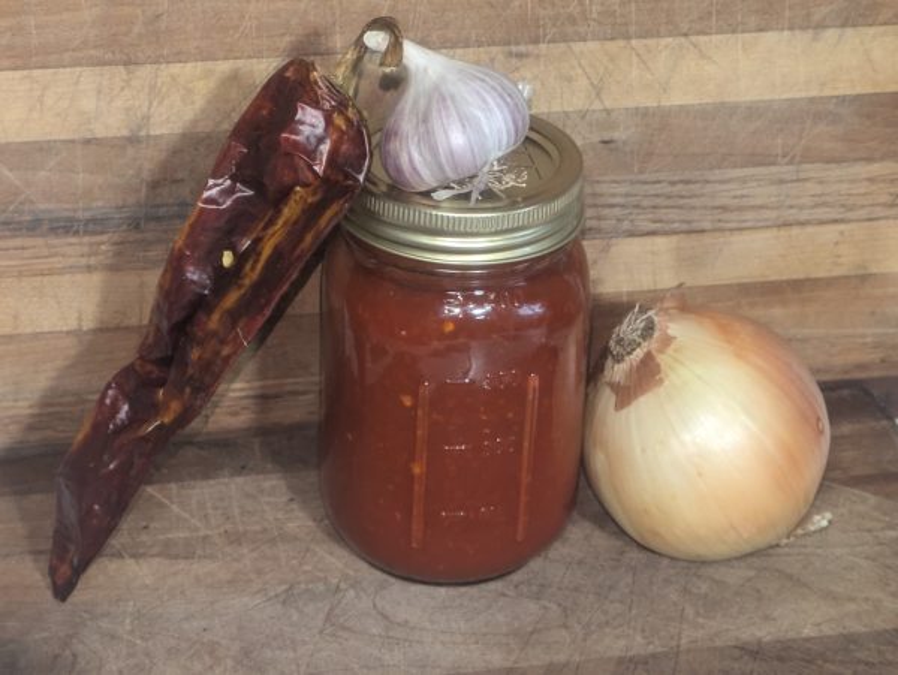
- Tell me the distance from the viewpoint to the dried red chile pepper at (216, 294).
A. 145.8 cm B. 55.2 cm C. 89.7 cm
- B.
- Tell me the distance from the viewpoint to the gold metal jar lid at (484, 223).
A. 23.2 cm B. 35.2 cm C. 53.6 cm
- C.
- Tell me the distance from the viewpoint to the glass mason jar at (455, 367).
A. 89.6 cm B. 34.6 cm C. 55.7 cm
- C.
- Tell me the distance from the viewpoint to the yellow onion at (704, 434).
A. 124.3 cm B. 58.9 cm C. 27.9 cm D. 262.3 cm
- B.
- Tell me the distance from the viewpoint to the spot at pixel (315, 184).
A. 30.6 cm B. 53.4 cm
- B.
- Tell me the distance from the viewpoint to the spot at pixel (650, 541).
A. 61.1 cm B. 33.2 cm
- A.
